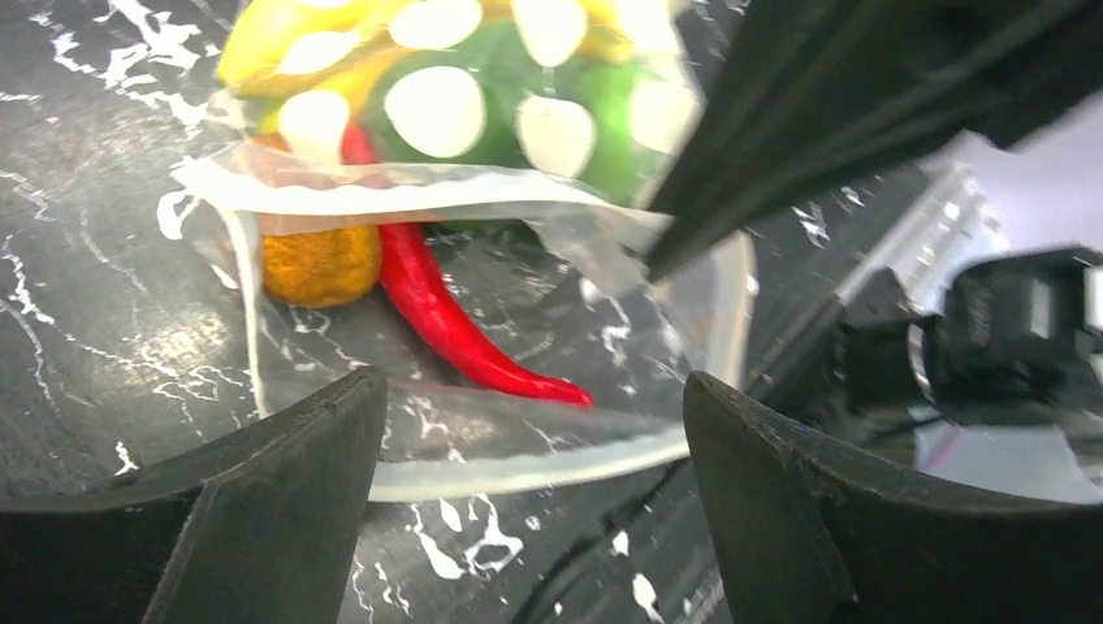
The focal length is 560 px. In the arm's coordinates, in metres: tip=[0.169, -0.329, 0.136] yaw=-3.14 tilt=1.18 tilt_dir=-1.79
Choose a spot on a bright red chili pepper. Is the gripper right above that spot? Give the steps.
Bright red chili pepper: at (411, 280)
Where the gripper would land: (408, 414)
Gap right in the picture ≈ -0.010 m
Gap up in the picture ≈ 0.054 m
Picture right, in the arm's axes = (cos(yaw), sin(yaw)) = (cos(-3.14), sin(-3.14)) = (-1.000, -0.002)
Picture up, in the arm's axes = (-sin(yaw), cos(yaw)) = (0.002, -1.000)
Move = gap right · picture right + gap up · picture up = -0.010 · (-1.000, -0.002) + 0.054 · (0.002, -1.000) = (0.010, -0.054) m
Goal = tip + move = (0.169, -0.329) + (0.010, -0.054) = (0.179, -0.383) m
Distance to move = √(0.010² + (-0.054)²) = 0.055 m
Lined up (within 0.02 m)? 0.055 ≥ 0.02, so no
